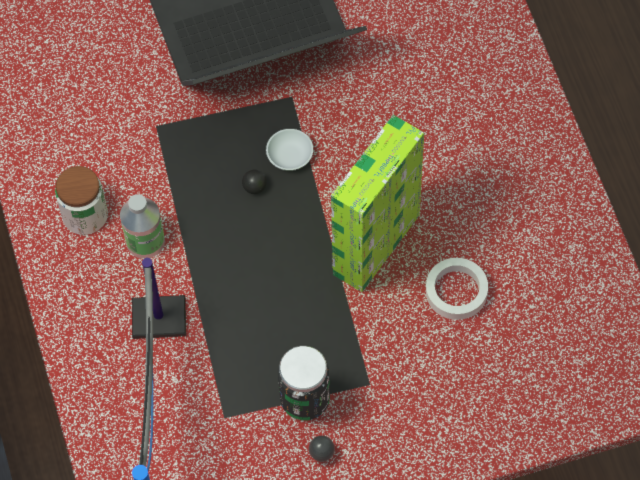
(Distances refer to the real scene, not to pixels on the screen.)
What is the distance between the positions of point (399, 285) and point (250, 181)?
1.031 feet

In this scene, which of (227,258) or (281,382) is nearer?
(281,382)

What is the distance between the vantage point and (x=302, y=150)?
356.6cm

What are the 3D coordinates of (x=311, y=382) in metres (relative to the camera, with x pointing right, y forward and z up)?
(-0.014, 3.232, -0.227)

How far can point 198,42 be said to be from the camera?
12.007 ft

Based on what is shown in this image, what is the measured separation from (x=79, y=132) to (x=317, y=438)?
2.391 feet

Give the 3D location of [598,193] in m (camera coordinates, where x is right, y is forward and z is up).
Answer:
(0.483, 3.525, 0.081)

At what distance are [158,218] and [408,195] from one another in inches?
16.53

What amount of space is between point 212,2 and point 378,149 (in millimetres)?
616

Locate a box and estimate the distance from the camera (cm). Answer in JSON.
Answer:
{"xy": [377, 203], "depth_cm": 322.9}

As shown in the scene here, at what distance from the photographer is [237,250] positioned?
3488 millimetres

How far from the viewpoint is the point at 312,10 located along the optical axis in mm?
3686

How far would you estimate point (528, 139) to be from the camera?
11.727 feet

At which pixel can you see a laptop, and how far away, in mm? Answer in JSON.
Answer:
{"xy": [242, 32], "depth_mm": 3666}

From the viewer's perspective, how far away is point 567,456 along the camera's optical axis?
331.4cm

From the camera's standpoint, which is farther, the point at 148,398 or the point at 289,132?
the point at 289,132

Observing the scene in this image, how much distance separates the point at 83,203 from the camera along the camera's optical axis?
340.6 centimetres

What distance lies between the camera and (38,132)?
3.597 m

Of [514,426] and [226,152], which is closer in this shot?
[514,426]
